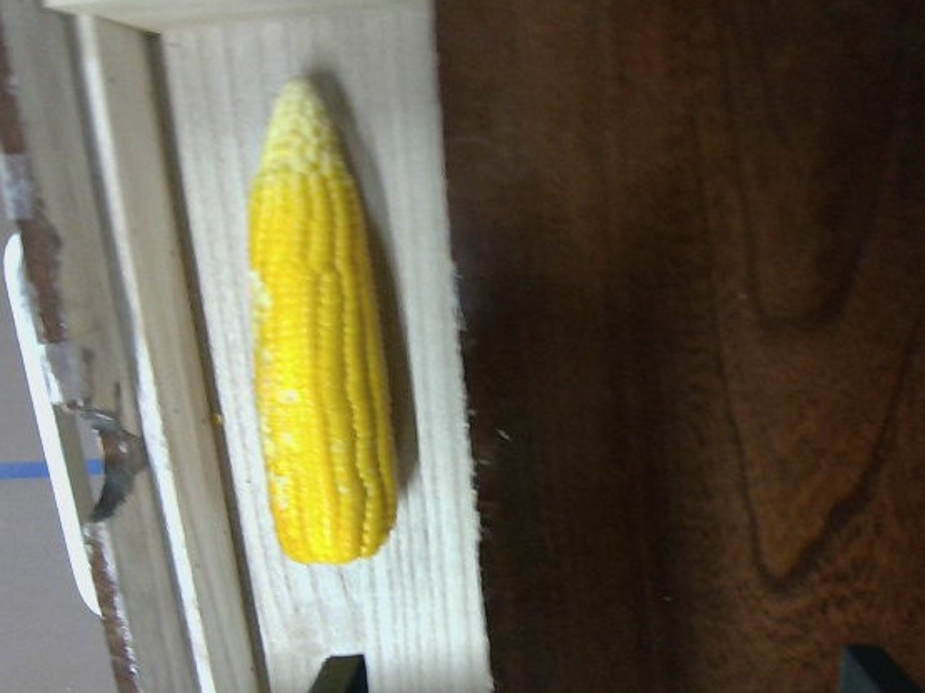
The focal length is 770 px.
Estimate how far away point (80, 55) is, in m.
0.268
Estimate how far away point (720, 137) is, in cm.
22.1
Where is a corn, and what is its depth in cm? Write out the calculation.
Pixel: (320, 362)
Opposite edges: (288, 86), (341, 561)
Apparent size = √((341 − 288)² + (561 − 86)²) = 478 px
True size ≈ 18.2 cm
Depth = focal length × true size / apparent size = 770 × 18.2 / 478 = 29.3 cm
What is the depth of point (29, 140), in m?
0.254
